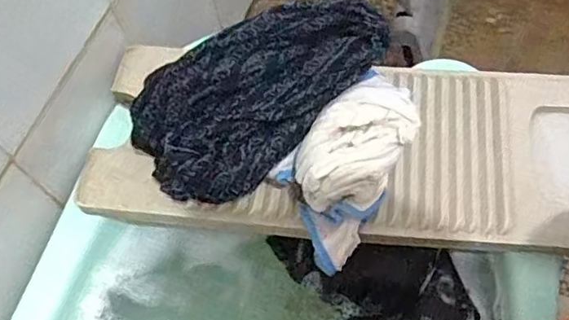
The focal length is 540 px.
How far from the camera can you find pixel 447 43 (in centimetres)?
98.2

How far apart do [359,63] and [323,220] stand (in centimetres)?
15.0

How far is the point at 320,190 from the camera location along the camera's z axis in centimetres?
48.2

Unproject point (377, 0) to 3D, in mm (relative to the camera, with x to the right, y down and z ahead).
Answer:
(177, -305, 1024)

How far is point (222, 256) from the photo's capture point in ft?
1.927

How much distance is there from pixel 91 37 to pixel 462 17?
0.670 metres

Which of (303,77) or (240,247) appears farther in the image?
(240,247)

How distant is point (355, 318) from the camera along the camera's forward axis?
0.535 metres

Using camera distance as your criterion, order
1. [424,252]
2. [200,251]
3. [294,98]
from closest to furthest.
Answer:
[294,98] → [424,252] → [200,251]

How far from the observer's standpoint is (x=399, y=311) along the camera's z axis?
20.55 inches

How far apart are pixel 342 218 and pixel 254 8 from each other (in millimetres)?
637

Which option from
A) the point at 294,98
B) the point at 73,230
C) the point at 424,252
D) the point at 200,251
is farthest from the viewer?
the point at 73,230

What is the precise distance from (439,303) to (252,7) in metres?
0.701

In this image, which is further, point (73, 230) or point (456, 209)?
point (73, 230)

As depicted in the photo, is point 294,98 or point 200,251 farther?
point 200,251

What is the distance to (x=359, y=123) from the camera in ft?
1.567

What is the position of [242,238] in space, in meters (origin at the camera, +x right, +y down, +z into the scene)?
(-0.044, 0.084, 0.591)

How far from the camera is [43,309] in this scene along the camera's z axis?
76.0 centimetres

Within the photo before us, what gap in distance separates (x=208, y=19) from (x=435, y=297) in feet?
1.943

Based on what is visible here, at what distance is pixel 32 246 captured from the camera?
59.4cm

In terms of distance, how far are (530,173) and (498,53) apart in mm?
515

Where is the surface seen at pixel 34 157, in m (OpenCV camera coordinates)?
(-0.245, -0.002, 0.570)

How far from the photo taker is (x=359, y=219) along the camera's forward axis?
0.500 metres
